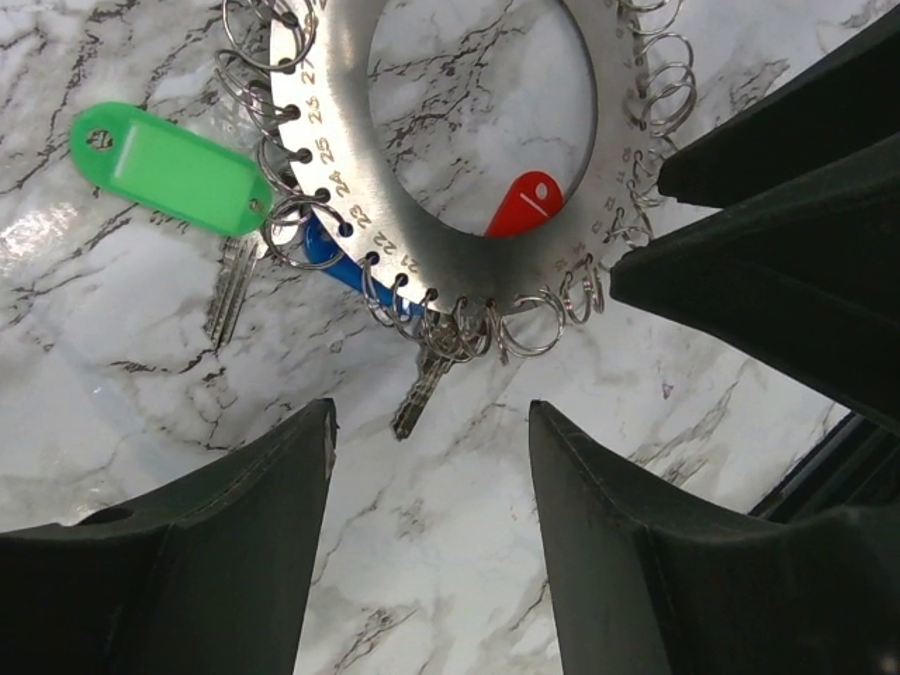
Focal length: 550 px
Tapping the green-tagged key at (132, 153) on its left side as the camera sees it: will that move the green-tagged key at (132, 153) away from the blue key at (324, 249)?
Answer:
no
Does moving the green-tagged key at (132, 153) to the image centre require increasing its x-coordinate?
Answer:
yes
